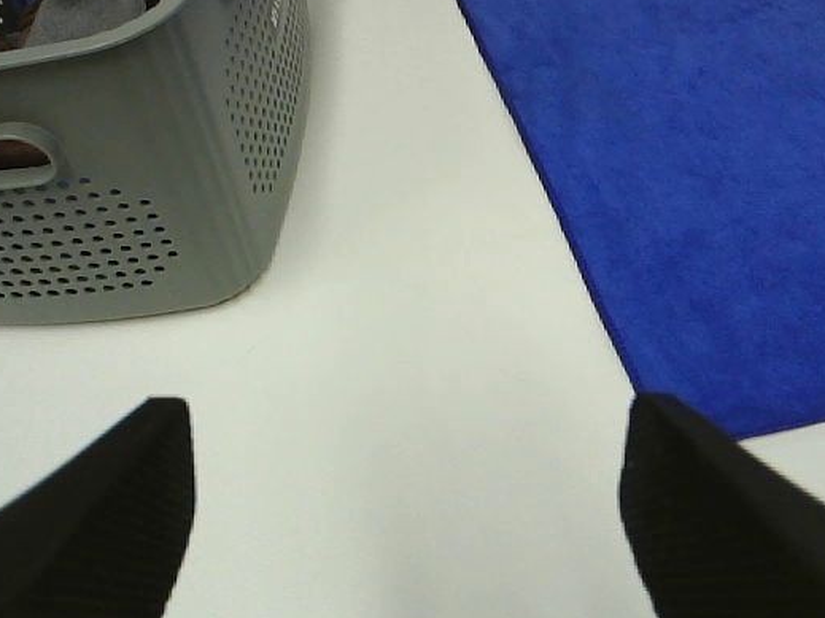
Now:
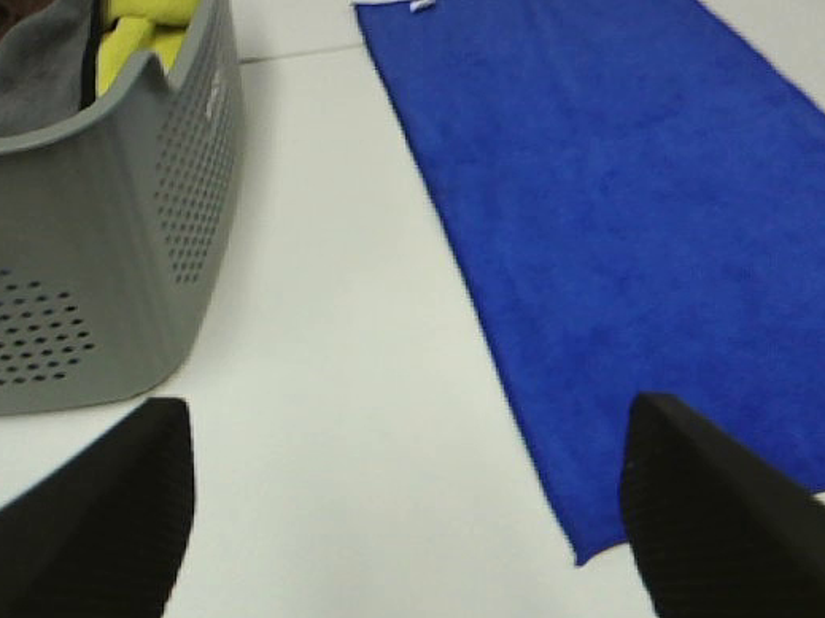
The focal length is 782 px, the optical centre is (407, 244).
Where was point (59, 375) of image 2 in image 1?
[146, 283]
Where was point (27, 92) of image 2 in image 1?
[94, 4]
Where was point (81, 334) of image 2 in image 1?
[165, 242]
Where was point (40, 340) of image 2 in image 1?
[125, 248]
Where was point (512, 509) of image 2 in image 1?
[603, 414]
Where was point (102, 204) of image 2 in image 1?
[177, 106]
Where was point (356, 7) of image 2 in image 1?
out of view
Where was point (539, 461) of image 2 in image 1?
[630, 367]
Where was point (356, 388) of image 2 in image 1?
[437, 297]
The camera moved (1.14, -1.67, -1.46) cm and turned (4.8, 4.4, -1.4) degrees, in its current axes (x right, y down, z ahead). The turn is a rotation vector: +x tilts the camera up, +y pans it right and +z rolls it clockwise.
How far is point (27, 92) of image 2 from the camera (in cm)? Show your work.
Same point in image 1: (94, 4)
Lens distortion: small
Without the rotation = (94, 4) rotated by (-4.8, -4.4, 1.4) degrees = (35, 59)
Parallax in y = 59 - 92 = -33 px
Pixels from centre = 59 - 244 = -185 px
Depth = (focal length × move down - pixels from centre × move ahead) / parallax = (782 × (-1.67) - (-185) × (-1.46)) / (-33) = (-1305.94 - 270.1) / (-33) = -1576.04 / (-33) = 47.8 cm
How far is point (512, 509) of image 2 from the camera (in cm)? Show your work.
Same point in image 1: (603, 414)
Lens distortion: small
Without the rotation = (603, 414) rotated by (-4.8, -4.4, 1.4) degrees = (539, 485)
Parallax in x = 539 - 512 = 27 px
Pixels from centre = 539 - 407 = 132 px
Depth = (focal length × move right - pixels from centre × move ahead) / parallax = (782 × 1.14 - 132 × (-1.46)) / 27 = (891.48 - (-192.72)) / 27 = 1084.2 / 27 = 40.2 cm
